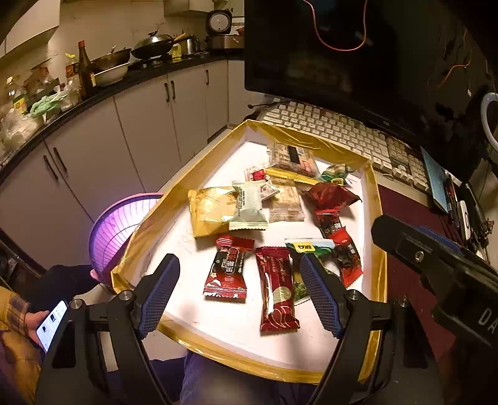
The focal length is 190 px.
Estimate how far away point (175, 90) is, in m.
0.959
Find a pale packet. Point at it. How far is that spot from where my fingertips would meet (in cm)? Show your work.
Where the fingertips would meet: at (241, 254), depth: about 13.1 cm
Pale packet: at (249, 207), depth: about 16.8 cm
Ahead = object depth - fingertip depth = 16.8 - 13.1 = 3.7 cm
Right of the fingertips: about 0.7 cm
Down from the fingertips: about -3.3 cm
Distance = sqrt(ahead^2 + right^2 + down^2) = sqrt(3.7^2 + 0.7^2 + (-3.3)^2) = 5.0 cm
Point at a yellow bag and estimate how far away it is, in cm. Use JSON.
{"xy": [209, 211], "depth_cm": 18.2}
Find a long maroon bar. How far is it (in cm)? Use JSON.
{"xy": [277, 296], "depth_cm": 14.5}
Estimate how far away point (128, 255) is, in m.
0.134
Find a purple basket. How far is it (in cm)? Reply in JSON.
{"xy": [121, 230], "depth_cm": 37.9}
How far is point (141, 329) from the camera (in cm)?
5.7
